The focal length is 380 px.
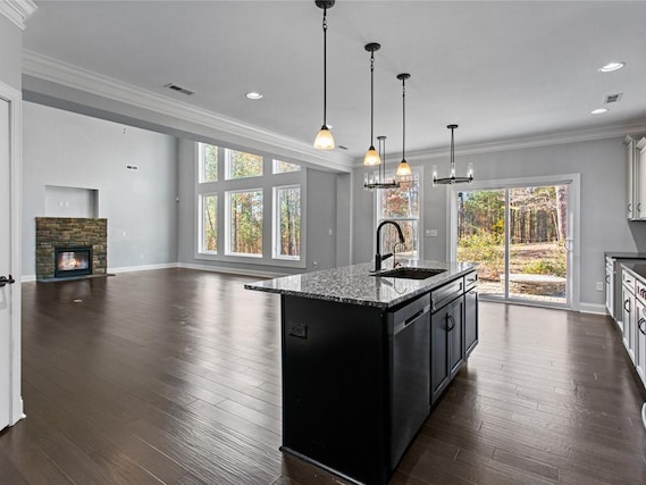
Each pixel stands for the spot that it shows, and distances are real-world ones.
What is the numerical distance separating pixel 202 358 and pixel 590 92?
4.96 m

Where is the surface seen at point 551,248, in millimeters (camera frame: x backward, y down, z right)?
(-6019, 90, 3587)

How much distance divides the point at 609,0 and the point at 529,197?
4.02 meters

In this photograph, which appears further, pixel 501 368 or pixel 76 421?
pixel 501 368

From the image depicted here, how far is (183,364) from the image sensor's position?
3395mm

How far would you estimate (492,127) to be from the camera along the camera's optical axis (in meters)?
5.55

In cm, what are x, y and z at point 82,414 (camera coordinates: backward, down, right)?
(-246, 115, -161)

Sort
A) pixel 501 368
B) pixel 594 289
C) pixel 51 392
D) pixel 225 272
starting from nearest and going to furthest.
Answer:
pixel 51 392
pixel 501 368
pixel 594 289
pixel 225 272

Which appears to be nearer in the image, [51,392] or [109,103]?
[51,392]

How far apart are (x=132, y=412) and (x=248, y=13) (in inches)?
113

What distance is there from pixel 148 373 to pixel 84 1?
283 cm

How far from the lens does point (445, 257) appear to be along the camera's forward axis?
6.87m

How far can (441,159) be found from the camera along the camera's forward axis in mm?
6958

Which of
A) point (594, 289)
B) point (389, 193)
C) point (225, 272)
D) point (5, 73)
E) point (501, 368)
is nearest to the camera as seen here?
point (5, 73)

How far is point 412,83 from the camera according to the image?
3.91 m

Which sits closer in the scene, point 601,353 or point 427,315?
point 427,315

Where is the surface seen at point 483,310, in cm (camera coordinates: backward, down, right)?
(-577, 103, 242)

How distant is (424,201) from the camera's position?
7094 mm

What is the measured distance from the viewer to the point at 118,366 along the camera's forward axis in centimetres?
329

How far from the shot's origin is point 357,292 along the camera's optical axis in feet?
6.46

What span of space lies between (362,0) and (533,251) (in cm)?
511

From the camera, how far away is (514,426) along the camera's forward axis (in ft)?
7.97

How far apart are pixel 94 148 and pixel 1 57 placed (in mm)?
8445
